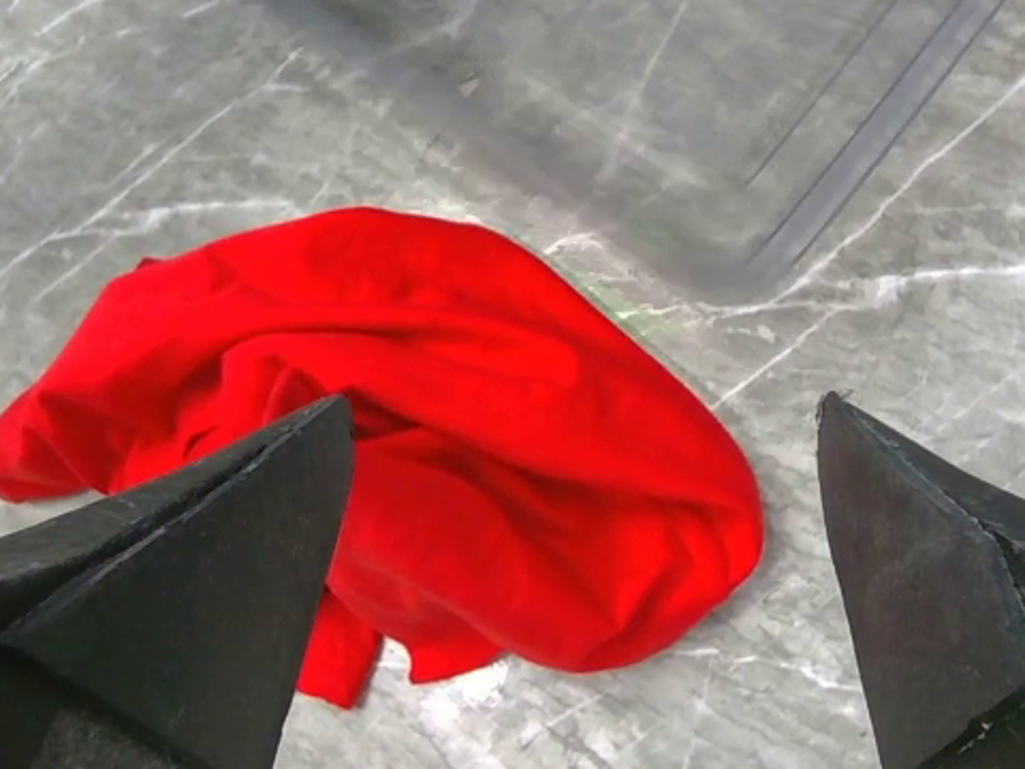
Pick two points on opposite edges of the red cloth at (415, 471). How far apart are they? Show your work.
Real span ≈ 27.5 cm
Edge pixels: (119, 279), (676, 640)
Span in pixels = √((676 − 119)² + (640 − 279)²) = 664 px
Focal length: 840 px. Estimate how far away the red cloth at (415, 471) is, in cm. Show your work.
Depth = focal length × real span / span in pixels = 840 × 27.5 / 664 = 34.8 cm
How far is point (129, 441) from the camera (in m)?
0.360
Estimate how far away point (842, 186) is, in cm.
38.4
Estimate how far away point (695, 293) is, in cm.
38.3
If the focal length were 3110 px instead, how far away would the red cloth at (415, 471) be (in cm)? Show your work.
Depth = focal length × real span / span in pixels = 3110 × 27.5 / 664 = 128.8 cm
